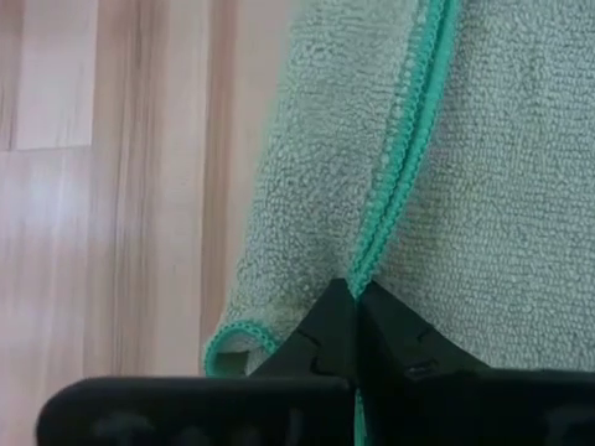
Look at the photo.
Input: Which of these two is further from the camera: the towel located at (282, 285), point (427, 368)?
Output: the towel located at (282, 285)
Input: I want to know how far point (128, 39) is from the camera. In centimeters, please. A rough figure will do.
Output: roughly 14 centimeters
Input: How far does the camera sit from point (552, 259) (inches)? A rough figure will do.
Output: roughly 4 inches
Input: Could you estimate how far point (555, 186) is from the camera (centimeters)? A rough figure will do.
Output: roughly 10 centimeters
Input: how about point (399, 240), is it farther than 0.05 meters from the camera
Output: yes
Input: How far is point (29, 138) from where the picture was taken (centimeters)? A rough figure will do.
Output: roughly 15 centimeters
